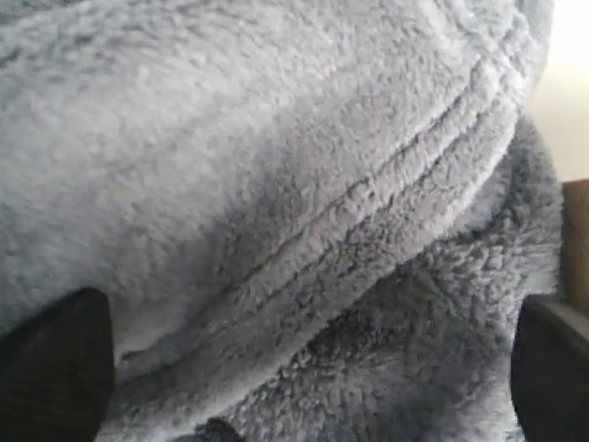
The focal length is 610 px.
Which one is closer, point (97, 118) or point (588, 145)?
point (97, 118)

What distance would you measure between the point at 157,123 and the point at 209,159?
13 mm

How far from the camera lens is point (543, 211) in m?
0.154

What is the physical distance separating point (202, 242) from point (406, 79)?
54 mm

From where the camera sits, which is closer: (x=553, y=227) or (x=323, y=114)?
(x=323, y=114)

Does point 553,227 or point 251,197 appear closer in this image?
point 251,197

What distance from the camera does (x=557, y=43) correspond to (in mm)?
182

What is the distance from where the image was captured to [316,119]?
0.124 meters

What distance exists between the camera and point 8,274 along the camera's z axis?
0.111 meters

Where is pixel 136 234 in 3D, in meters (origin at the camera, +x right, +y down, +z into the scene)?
(-0.031, 0.003, 0.120)

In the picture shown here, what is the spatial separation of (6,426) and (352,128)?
81mm

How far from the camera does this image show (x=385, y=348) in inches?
5.63

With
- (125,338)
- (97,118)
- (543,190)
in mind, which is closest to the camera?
(97,118)

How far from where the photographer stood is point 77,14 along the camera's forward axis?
106 millimetres

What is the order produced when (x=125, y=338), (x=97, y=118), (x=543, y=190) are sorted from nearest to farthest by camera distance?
(x=97, y=118) < (x=125, y=338) < (x=543, y=190)

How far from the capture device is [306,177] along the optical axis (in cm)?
12.9

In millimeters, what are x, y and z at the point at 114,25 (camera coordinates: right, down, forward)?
(-31, -34, 106)

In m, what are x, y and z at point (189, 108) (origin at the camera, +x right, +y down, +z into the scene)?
(-0.019, -0.021, 0.112)

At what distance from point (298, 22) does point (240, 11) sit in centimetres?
1.1

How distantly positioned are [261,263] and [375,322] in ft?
0.106

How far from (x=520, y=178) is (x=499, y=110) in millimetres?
29

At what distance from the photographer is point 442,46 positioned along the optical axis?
12.5 cm

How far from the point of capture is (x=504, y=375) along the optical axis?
0.135 meters
